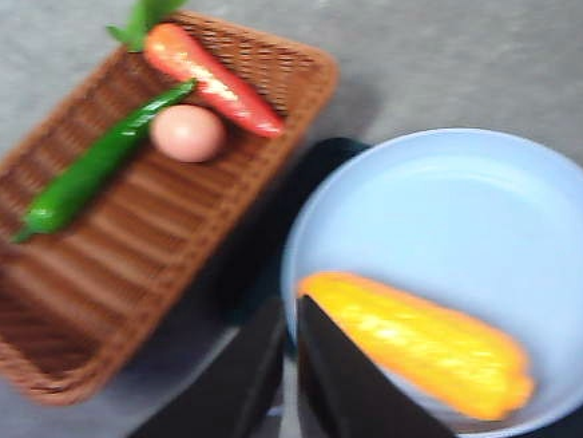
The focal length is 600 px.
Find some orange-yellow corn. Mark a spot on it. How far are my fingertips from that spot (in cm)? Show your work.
Where the fingertips would meet: pixel (292, 313), depth ~ 12.3 cm
Orange-yellow corn: pixel (417, 346), depth ~ 31.9 cm
Ahead = object depth - fingertip depth = 31.9 - 12.3 = 19.6 cm
Right of the fingertips ~ 6.8 cm
Down from the fingertips ~ 6.4 cm
Total distance = sqrt(ahead**2 + right**2 + down**2) = sqrt(19.6**2 + 6.8**2 + 6.4**2) = 21.7 cm
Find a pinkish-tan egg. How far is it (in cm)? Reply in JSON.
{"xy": [186, 133], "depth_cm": 45.7}
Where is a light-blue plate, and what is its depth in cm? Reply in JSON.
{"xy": [478, 212], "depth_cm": 40.3}
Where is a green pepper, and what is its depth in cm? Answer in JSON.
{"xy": [96, 172], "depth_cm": 46.8}
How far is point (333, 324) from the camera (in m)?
0.10
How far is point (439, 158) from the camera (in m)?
0.42
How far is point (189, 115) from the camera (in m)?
0.46
